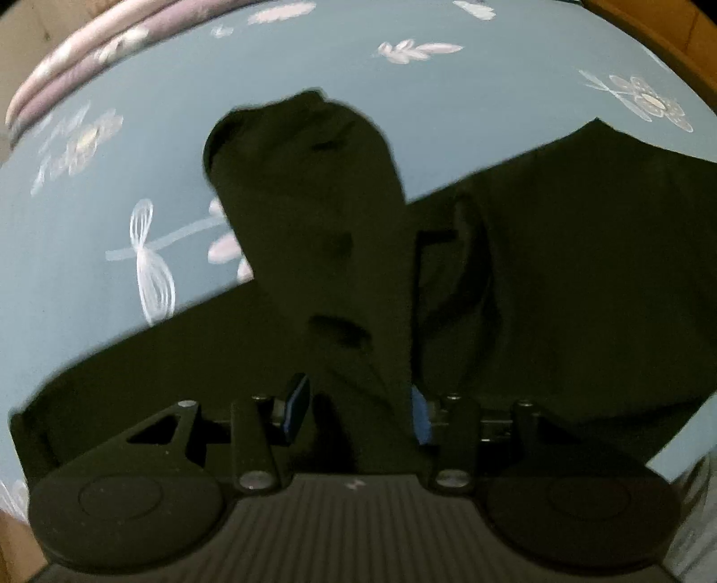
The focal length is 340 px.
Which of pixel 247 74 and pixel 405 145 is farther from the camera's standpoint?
pixel 247 74

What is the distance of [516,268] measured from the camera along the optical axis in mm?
186

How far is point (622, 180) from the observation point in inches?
8.04

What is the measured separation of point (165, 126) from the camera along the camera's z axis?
32.8cm

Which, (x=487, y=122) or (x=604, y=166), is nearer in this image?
(x=604, y=166)

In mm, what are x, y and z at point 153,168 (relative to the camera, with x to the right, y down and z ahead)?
(-214, -143, 289)

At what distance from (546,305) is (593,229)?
8.6 cm

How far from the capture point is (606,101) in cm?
27.7

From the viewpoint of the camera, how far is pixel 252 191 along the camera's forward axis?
226mm

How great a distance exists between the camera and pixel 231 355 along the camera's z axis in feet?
0.588

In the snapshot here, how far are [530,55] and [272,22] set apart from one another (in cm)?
46.5

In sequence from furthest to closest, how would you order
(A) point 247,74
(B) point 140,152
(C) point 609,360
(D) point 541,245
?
(A) point 247,74
(B) point 140,152
(D) point 541,245
(C) point 609,360

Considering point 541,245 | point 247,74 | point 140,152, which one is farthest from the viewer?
point 247,74

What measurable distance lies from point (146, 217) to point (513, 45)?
0.533m

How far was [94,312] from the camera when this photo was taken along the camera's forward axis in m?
0.222

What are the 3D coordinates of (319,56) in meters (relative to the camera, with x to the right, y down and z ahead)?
(-0.046, -0.326, 0.351)

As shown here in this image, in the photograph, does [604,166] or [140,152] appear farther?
[140,152]

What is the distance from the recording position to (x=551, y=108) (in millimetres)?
268

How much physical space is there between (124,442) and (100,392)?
17.2cm

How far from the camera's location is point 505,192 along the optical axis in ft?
0.685

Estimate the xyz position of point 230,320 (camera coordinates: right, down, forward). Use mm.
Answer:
(-74, 11, 190)

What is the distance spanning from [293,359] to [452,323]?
0.285ft

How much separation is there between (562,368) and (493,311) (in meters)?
0.052
